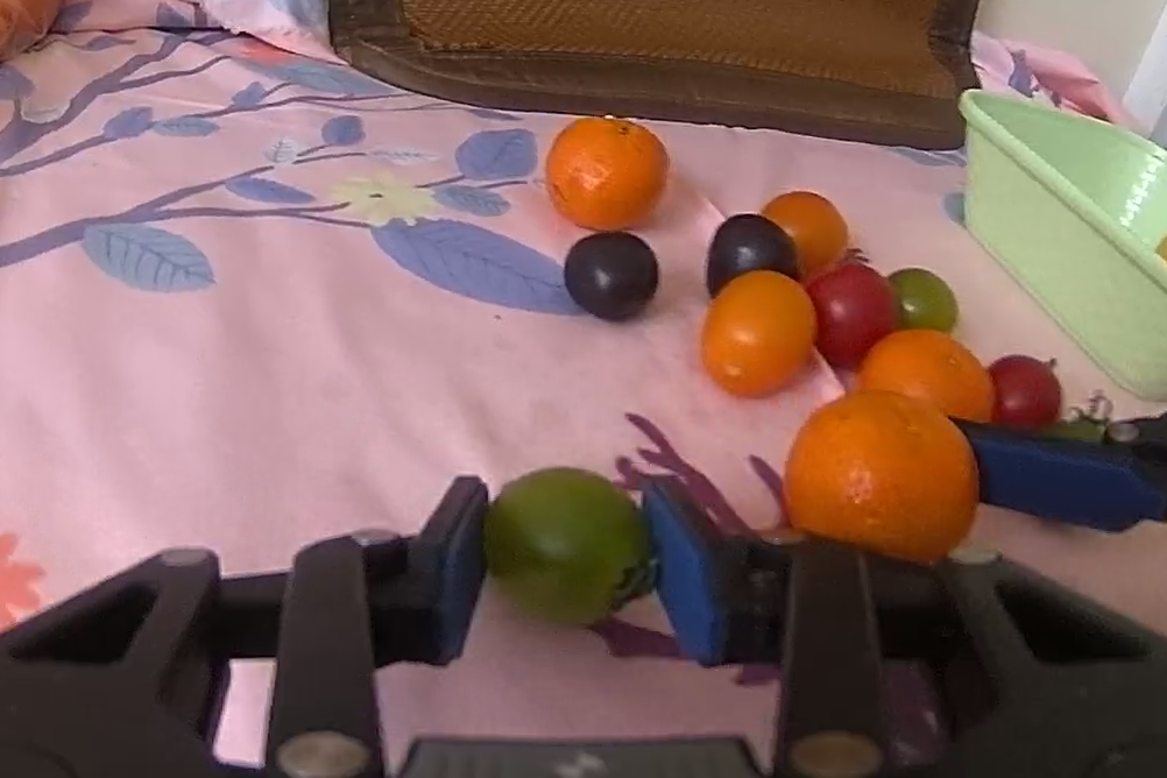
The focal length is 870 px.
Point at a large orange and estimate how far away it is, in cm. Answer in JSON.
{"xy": [883, 474], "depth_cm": 15.4}
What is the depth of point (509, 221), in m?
0.270
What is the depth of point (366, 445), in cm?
18.2
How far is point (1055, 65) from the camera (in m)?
0.537
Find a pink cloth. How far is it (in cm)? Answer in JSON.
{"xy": [151, 285], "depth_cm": 20.4}
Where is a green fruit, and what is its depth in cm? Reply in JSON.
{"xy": [566, 543], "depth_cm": 13.7}
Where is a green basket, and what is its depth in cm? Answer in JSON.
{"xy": [1070, 202], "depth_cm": 27.7}
